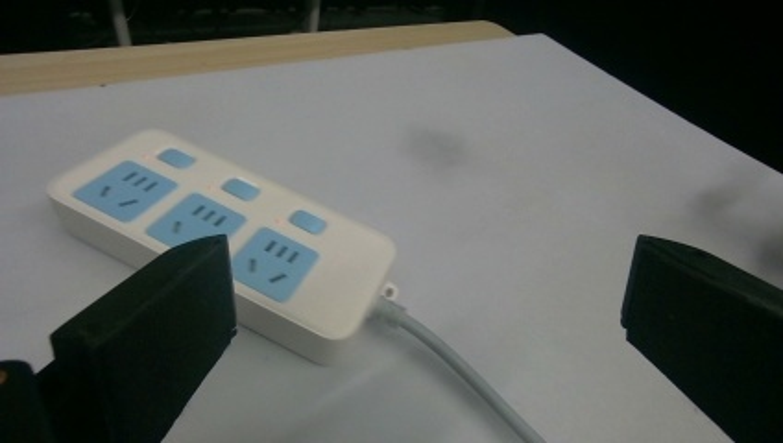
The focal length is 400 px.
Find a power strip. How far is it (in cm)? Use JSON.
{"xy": [156, 194], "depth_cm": 20.2}
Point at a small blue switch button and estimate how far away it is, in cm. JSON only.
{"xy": [309, 222], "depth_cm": 21.3}
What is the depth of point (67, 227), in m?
0.20
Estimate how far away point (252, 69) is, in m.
0.36
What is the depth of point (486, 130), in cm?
38.4
